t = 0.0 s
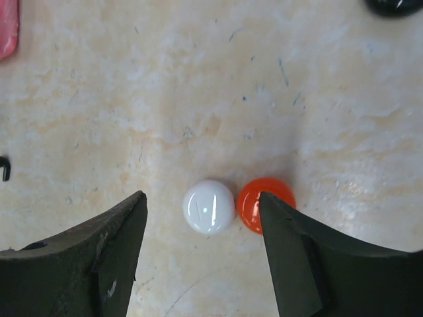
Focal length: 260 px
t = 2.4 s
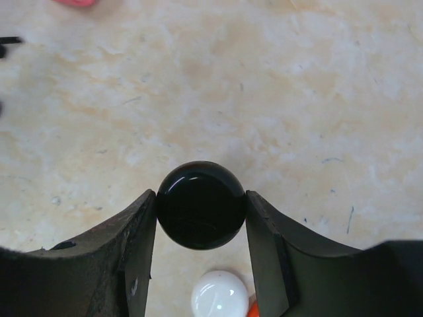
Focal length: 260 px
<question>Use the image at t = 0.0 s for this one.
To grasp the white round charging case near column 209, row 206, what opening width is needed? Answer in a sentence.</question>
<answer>The breadth of the white round charging case near column 209, row 206 is about 4.7 centimetres.</answer>
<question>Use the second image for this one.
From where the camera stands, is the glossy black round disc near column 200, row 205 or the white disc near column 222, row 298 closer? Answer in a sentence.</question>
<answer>Of the glossy black round disc near column 200, row 205 and the white disc near column 222, row 298, the lower depth value goes to the glossy black round disc.</answer>
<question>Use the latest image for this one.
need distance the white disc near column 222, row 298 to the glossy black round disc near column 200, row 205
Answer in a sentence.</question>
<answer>The actual distance between the white disc near column 222, row 298 and the glossy black round disc near column 200, row 205 is close to 12.3 centimetres.</answer>
